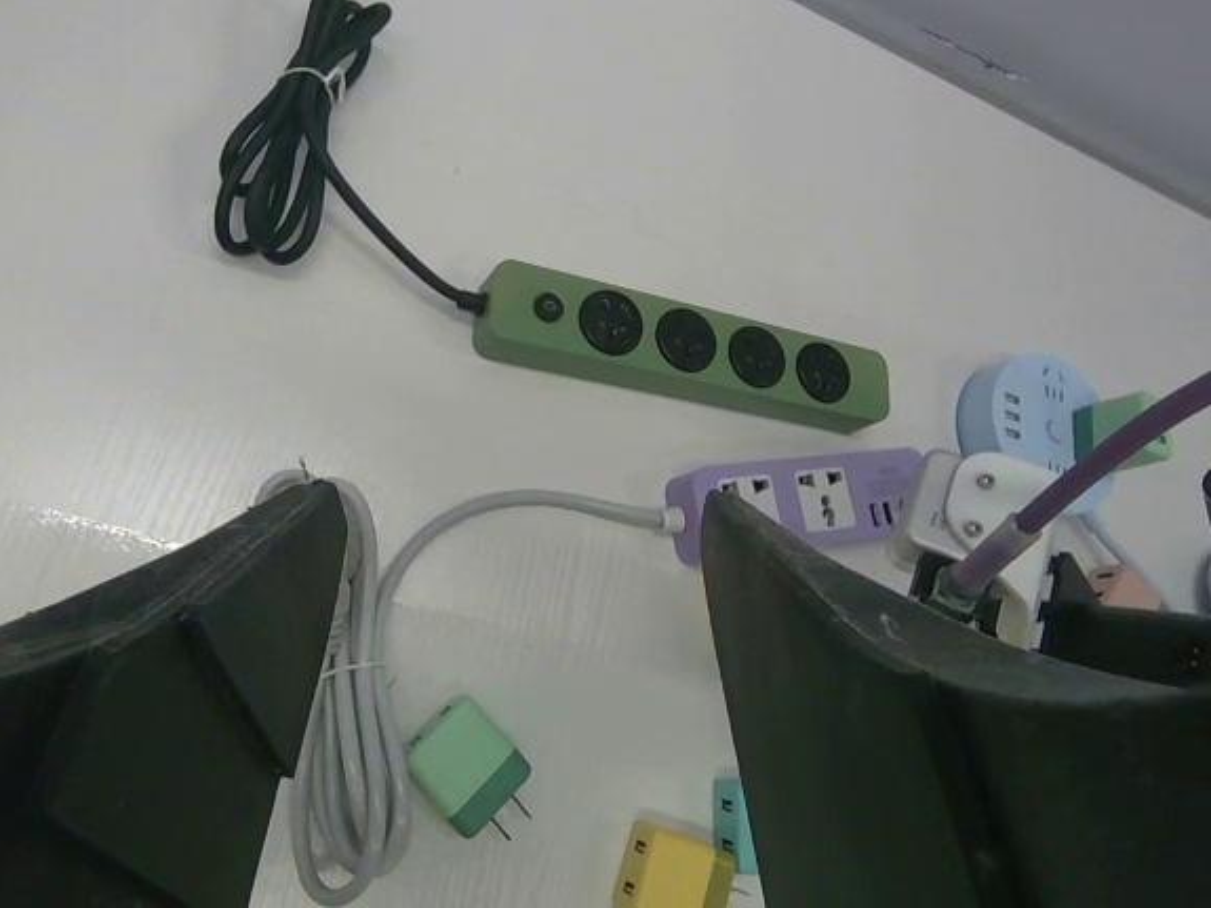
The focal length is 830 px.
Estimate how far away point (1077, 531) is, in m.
0.550
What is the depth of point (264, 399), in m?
0.392
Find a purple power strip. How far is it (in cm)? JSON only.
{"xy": [835, 498], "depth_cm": 45.3}
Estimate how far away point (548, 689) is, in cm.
40.0
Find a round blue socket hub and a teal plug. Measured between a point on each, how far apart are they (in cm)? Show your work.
Round blue socket hub: at (1016, 407), depth: about 52.3 cm
Teal plug: at (468, 770), depth: about 35.3 cm
Gap across the image: about 36.9 cm
Depth gap = 52.3 - 35.3 = 17.0 cm
Total distance = sqrt(gap across the image^2 + depth gap^2) = sqrt(36.9^2 + 17.0^2) = 40.6 cm
